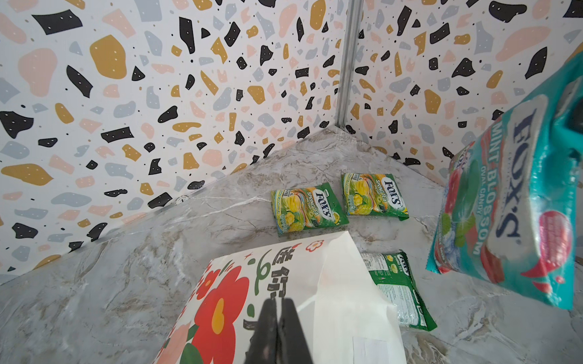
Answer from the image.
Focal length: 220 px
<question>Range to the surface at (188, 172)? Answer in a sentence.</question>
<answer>Along the camera's viewing axis, the surface at (188, 172) is 60.4cm out.</answer>
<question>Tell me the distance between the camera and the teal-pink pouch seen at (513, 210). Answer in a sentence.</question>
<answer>In camera coordinates, the teal-pink pouch seen at (513, 210) has a depth of 14.6cm.</answer>
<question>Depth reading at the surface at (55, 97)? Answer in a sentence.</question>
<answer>Relative to the camera, the surface at (55, 97) sits at a depth of 37.3cm.</answer>
